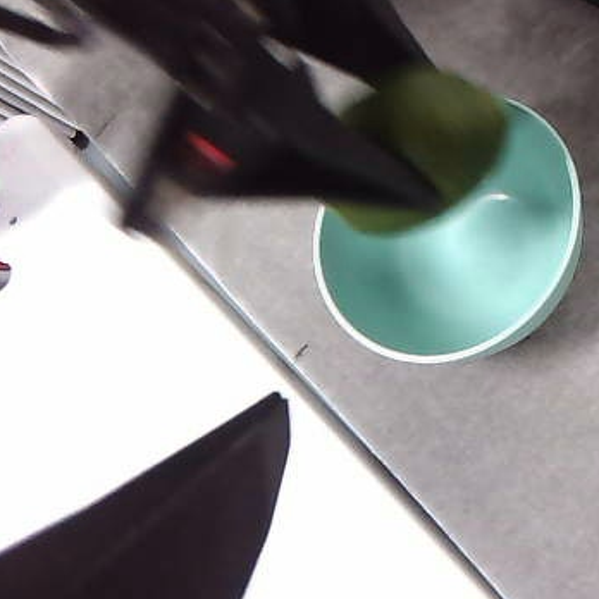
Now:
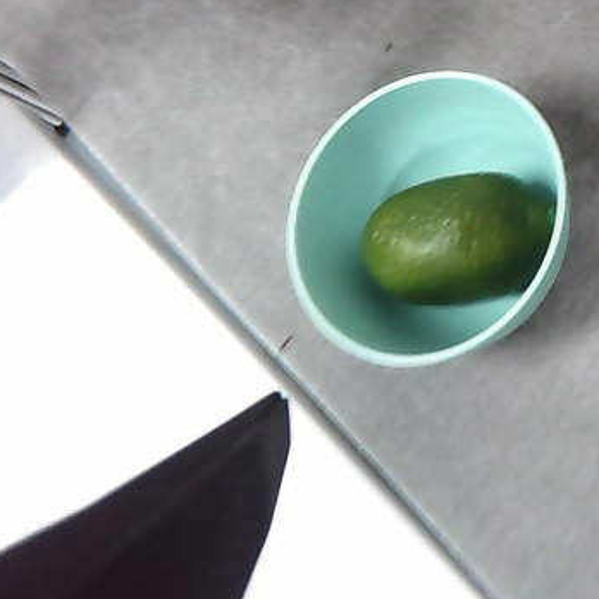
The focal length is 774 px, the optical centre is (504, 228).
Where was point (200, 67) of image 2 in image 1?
hidden
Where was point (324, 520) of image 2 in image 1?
[336, 522]
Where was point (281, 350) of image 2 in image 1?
[296, 358]
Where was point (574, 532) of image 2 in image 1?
[580, 533]
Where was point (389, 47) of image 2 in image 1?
hidden
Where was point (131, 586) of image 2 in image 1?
on the gripper
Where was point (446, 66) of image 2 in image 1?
hidden
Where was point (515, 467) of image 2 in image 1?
[524, 470]
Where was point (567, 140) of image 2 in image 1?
[577, 162]
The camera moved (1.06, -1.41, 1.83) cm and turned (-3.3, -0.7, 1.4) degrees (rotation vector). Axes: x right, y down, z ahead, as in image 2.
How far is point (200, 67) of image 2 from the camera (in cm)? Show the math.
Same point in image 1: hidden, so can't triangulate
Depth by eye ≈ 45.1 cm
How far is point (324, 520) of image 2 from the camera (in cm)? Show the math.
Same point in image 1: (336, 522)
Lens distortion: small
Corrected for the turn = (336, 522) rotated by (3.3, 0.7, -1.4) degrees = (356, 475)
Disparity in y = 475 − 520 = -45 px
Pixels from centre = 475 − 228 = 247 px
Depth = (focal length × move down − pixels from centre × move ahead) / disparity = (774 × (-1.41) − 247 × 1.83) / (-45) = (-1091.34 − 452.01) / (-45) = -1543.35 / (-45) = 34.3 cm
